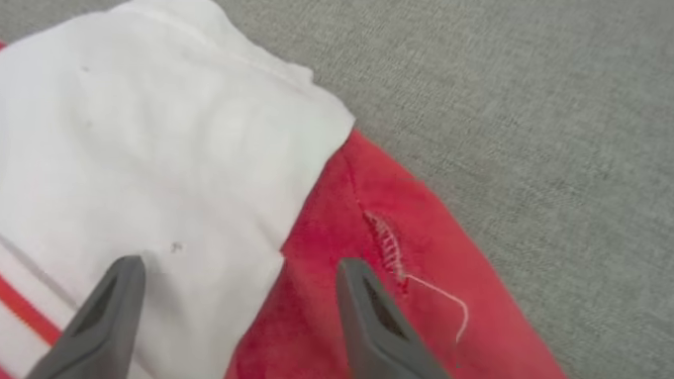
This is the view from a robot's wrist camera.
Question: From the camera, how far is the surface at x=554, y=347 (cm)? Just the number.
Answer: 15.1

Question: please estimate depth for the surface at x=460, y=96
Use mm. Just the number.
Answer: 186

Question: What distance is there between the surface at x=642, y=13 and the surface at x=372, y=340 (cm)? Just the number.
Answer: 19.1

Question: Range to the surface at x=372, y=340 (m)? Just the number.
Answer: 0.086

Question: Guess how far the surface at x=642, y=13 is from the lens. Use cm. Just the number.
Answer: 21.1

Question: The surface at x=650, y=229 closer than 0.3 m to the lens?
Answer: Yes.

